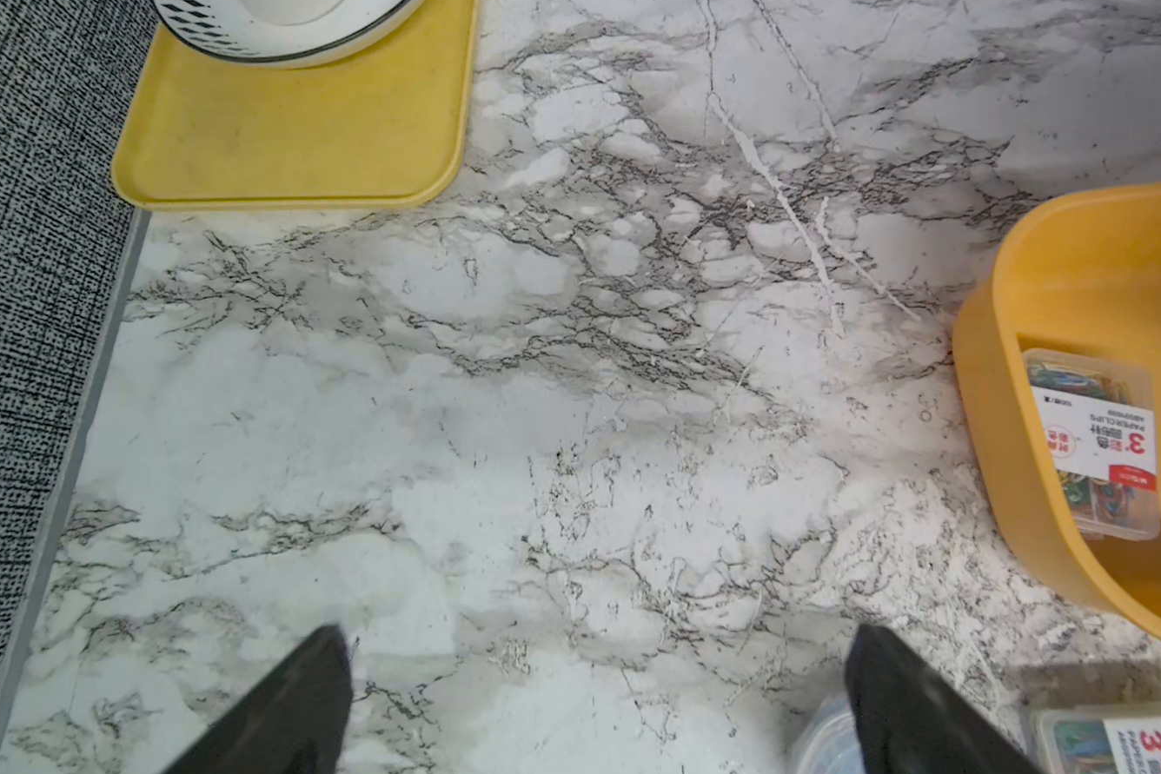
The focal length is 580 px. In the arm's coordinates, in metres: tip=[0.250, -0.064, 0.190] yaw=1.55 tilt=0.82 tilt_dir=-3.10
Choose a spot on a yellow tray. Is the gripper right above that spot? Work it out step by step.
Yellow tray: pixel (348, 134)
Where the gripper would land: (615, 587)
Offset right in the image ≈ -0.159 m
Offset up in the image ≈ 0.238 m
Image right, in the arm's axes = (cos(yaw), sin(yaw)) = (cos(1.55), sin(1.55)) = (0.021, 1.000)
Image up, in the arm's axes = (-sin(yaw), cos(yaw)) = (-1.000, 0.021)
Move = offset right × image right + offset up × image up = -0.159 × (0.021, 1.000) + 0.238 × (-1.000, 0.021) = (-0.241, -0.154) m
Target = tip + move = (0.250, -0.064) + (-0.241, -0.154) = (0.009, -0.218) m
Distance to move = √((-0.241)² + (-0.154)²) = 0.286 m
Lined up (within 0.02 m)? 0.286 ≥ 0.02, so no
